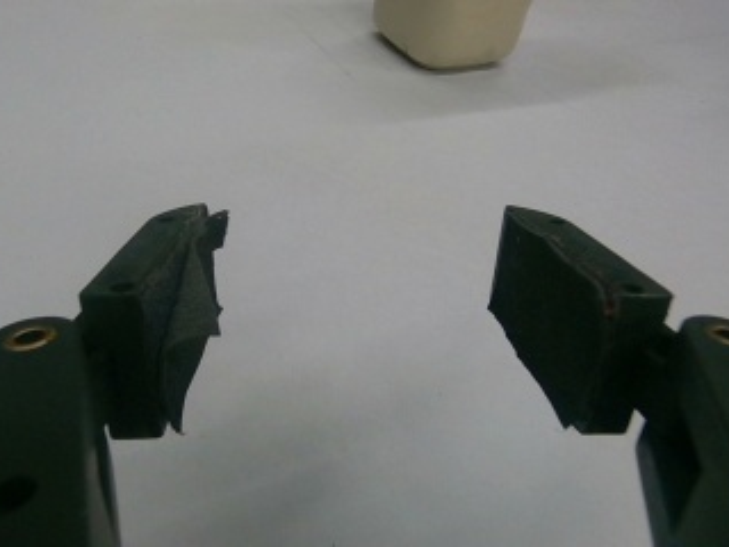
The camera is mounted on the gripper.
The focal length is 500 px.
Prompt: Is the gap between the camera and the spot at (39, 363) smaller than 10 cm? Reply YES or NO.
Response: YES

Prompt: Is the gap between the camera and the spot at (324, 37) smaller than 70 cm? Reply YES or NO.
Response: YES

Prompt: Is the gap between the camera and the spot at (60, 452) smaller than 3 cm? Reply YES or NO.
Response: NO

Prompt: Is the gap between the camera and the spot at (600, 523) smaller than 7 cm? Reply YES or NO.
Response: NO

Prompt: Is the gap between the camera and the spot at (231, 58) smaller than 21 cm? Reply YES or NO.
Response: NO

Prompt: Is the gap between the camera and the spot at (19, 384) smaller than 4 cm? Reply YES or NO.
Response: NO

